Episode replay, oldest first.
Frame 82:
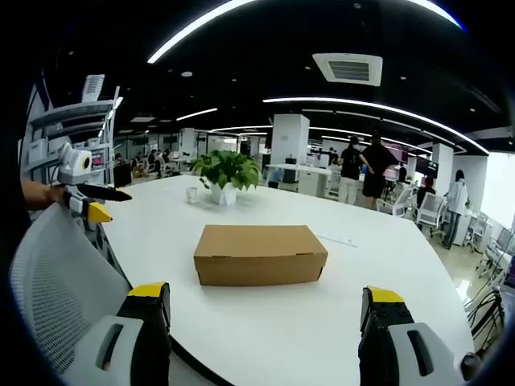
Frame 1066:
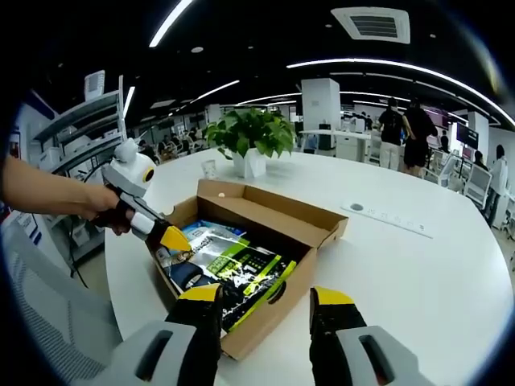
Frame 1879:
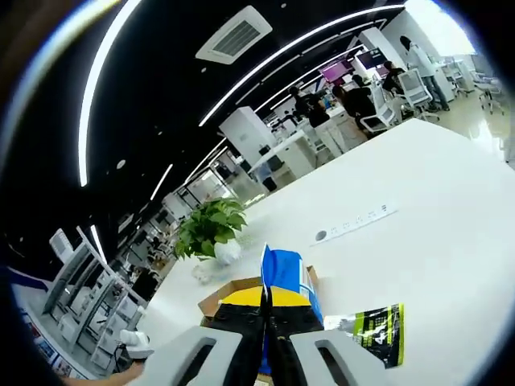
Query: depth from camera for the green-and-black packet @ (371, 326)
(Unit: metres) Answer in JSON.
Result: {"value_m": 0.20}
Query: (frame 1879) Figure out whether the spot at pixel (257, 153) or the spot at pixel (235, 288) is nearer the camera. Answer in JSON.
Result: {"value": "spot at pixel (235, 288)"}
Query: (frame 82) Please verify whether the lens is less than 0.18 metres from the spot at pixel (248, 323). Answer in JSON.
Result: {"value": false}
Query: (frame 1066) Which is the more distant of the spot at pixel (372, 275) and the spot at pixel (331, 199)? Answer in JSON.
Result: {"value": "spot at pixel (331, 199)"}
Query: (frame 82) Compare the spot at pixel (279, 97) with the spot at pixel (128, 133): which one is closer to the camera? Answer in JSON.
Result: {"value": "spot at pixel (279, 97)"}
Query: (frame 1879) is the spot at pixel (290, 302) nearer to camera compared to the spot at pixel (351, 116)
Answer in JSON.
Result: {"value": true}
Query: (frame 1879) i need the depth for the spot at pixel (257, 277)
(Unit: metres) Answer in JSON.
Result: {"value_m": 0.46}
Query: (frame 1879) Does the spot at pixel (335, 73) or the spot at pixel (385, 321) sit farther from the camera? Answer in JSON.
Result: {"value": "spot at pixel (335, 73)"}
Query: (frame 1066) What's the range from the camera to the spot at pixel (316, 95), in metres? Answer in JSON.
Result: {"value_m": 4.23}
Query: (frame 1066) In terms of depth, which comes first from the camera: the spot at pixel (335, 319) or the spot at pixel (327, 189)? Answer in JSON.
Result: {"value": "spot at pixel (335, 319)"}
